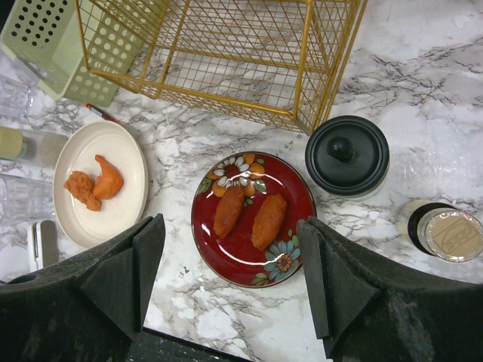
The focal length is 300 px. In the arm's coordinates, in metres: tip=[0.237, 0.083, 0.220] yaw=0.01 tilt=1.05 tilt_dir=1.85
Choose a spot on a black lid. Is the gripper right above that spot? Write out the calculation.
Black lid: at (348, 148)
Spot straight below the gripper: (315, 219)
Gap right in the image ~ 0.051 m
Gap up in the image ~ 0.045 m
Image right, in the arm's axes = (cos(yaw), sin(yaw)) = (cos(0.01), sin(0.01)) = (1.000, 0.010)
Image up, in the arm's axes = (-sin(yaw), cos(yaw)) = (-0.010, 1.000)
Move = gap right * image right + gap up * image up = 0.051 * (1.000, 0.010) + 0.045 * (-0.010, 1.000) = (0.051, 0.046) m
New position = tip + move = (0.237, 0.083) + (0.051, 0.046) = (0.288, 0.129) m
Length of the move = sqrt(0.051**2 + 0.046**2) = 0.069 m
Lined up (within 0.02 m)? 0.069 >= 0.02, so no
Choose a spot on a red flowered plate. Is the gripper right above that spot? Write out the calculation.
Red flowered plate: at (264, 175)
Spot straight below the gripper: (315, 219)
Gap right in the image ~ -0.056 m
Gap up in the image ~ 0.053 m
Image right, in the arm's axes = (cos(yaw), sin(yaw)) = (cos(0.01), sin(0.01)) = (1.000, 0.010)
Image up, in the arm's axes = (-sin(yaw), cos(yaw)) = (-0.010, 1.000)
Move = gap right * image right + gap up * image up = -0.056 * (1.000, 0.010) + 0.053 * (-0.010, 1.000) = (-0.057, 0.052) m
New position = tip + move = (0.237, 0.083) + (-0.057, 0.052) = (0.180, 0.135) m
Length of the move = sqrt((-0.057)**2 + 0.052**2) = 0.077 m
Lined up (within 0.02 m)? 0.077 >= 0.02, so no
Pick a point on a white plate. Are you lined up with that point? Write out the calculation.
White plate: at (89, 228)
Spot straight below the gripper: (315, 219)
Gap right in the image ~ -0.365 m
Gap up in the image ~ -0.011 m
Image right, in the arm's axes = (cos(yaw), sin(yaw)) = (cos(0.01), sin(0.01)) = (1.000, 0.010)
Image up, in the arm's axes = (-sin(yaw), cos(yaw)) = (-0.010, 1.000)
Move = gap right * image right + gap up * image up = -0.365 * (1.000, 0.010) + (-0.011) * (-0.010, 1.000) = (-0.365, -0.015) m
New position = tip + move = (0.237, 0.083) + (-0.365, -0.015) = (-0.128, 0.068) m
Length of the move = sqrt((-0.365)**2 + (-0.015)**2) = 0.365 m
Lined up (within 0.02 m)? 0.365 >= 0.02, so no
